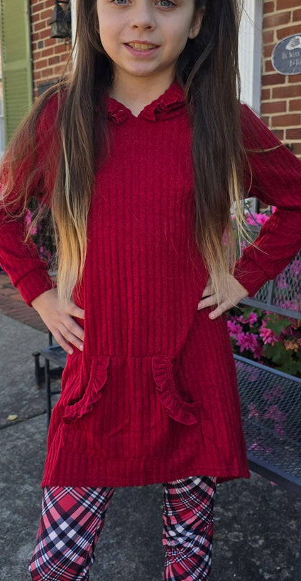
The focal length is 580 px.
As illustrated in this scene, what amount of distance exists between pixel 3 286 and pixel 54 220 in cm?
433

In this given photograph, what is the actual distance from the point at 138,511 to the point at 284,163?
1434 millimetres

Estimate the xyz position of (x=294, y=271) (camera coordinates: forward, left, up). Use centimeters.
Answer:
(241, -60, 8)

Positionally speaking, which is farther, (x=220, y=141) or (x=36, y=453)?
(x=36, y=453)

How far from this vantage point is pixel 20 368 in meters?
3.53

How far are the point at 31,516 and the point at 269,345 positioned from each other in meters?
1.24

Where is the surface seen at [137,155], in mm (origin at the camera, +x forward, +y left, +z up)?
(1304, 30, 307)

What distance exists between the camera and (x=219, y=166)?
1.32 metres

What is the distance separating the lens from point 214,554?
78.5 inches

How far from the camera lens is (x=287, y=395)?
218 cm

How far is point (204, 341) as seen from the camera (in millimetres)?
1358

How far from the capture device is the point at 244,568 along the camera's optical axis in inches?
75.5

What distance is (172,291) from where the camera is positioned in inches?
52.1

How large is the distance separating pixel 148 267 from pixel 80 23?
0.66 m

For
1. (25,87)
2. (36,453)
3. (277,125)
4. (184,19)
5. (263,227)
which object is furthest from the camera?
(25,87)

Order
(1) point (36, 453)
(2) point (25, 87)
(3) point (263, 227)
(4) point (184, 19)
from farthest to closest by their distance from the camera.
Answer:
(2) point (25, 87) > (1) point (36, 453) > (3) point (263, 227) > (4) point (184, 19)

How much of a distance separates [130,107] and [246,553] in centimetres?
150

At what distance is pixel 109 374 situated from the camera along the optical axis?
1295 mm

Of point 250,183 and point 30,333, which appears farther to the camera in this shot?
point 30,333

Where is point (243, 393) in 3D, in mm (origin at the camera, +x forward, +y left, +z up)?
(2219, -353, -391)

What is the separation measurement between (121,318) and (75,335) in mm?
162

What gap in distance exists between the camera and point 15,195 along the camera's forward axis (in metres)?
1.45

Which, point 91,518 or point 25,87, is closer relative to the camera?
point 91,518
